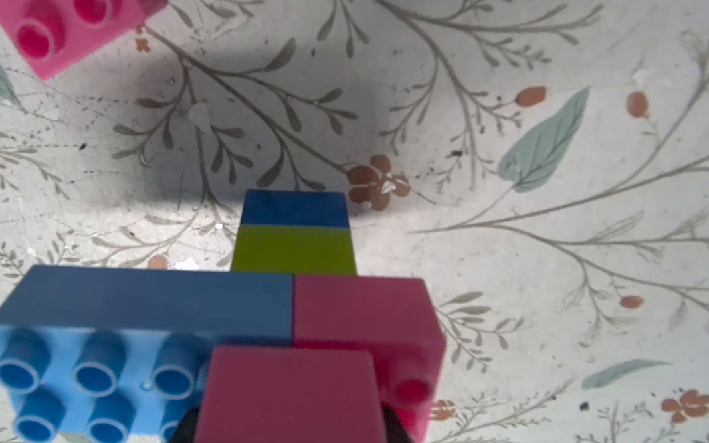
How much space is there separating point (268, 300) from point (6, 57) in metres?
0.098

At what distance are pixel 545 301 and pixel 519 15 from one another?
3.79 inches

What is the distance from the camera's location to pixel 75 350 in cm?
8.9

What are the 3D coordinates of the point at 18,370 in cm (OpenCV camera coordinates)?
(-7.1, 2.9, 8.9)

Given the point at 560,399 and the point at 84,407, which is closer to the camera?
the point at 84,407

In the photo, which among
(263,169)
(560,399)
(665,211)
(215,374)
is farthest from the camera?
(560,399)

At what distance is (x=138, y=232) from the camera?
0.142 metres

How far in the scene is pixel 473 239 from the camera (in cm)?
15.7

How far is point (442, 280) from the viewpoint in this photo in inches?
6.50

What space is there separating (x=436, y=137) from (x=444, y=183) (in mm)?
15

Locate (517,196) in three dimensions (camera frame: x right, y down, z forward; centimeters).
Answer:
(5.1, -0.8, 15.1)

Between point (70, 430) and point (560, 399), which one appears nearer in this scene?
point (70, 430)

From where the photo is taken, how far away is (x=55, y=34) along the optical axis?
3.48 inches

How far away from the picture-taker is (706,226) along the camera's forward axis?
164 millimetres

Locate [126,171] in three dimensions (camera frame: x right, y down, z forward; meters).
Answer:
(-0.072, -0.015, 0.131)

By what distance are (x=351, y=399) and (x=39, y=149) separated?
11.5 centimetres

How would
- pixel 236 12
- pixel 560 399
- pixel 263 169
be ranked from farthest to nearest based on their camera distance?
1. pixel 560 399
2. pixel 263 169
3. pixel 236 12

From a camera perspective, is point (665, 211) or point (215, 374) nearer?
point (215, 374)

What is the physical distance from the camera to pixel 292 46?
118mm

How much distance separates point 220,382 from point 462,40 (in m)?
0.100

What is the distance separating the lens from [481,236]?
0.157 m

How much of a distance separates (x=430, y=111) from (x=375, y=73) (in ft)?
0.065

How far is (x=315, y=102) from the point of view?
12.7 cm
